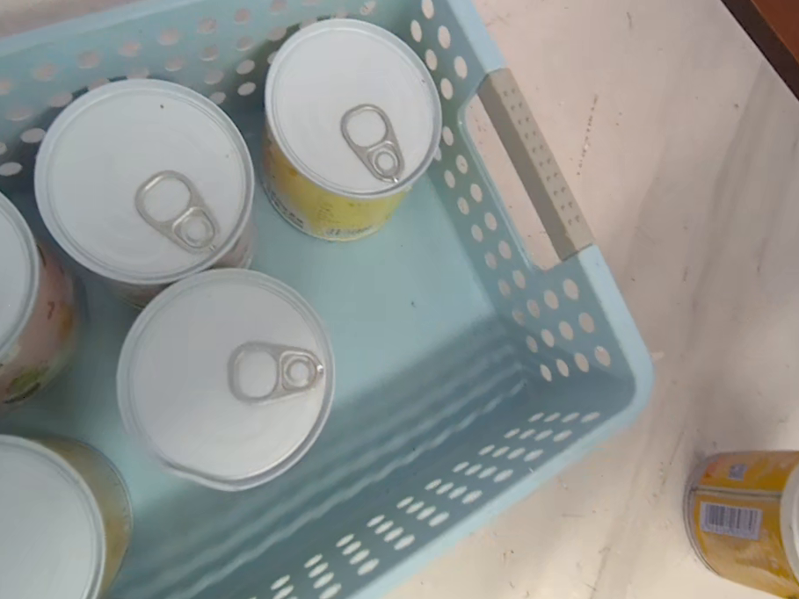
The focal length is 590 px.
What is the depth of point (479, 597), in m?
0.287
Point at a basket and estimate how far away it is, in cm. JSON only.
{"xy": [490, 356], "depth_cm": 31.2}
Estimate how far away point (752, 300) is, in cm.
37.0
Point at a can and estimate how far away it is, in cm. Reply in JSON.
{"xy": [350, 89], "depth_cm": 25.1}
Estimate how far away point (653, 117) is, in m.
0.378
